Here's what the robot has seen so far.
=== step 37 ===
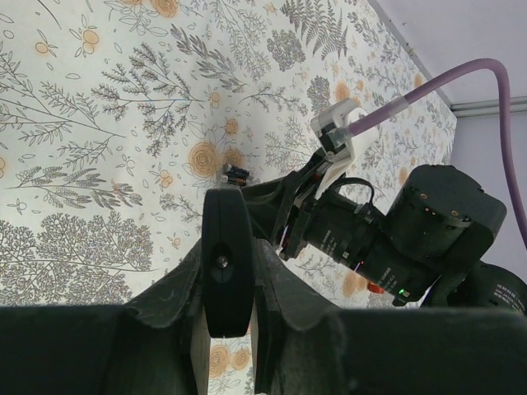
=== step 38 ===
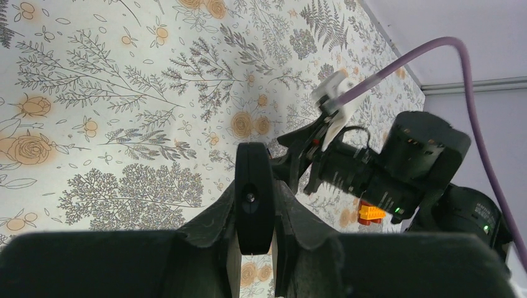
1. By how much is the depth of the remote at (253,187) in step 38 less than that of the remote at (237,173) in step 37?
319 mm.
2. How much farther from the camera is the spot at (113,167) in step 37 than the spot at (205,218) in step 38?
227 mm.
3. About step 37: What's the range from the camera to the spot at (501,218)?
256 mm.
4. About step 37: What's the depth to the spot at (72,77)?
286 mm.
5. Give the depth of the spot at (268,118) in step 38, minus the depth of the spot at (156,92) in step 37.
88 mm.
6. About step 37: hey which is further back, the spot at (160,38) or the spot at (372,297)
The spot at (372,297).
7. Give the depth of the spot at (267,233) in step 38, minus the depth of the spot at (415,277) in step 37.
-204 mm.
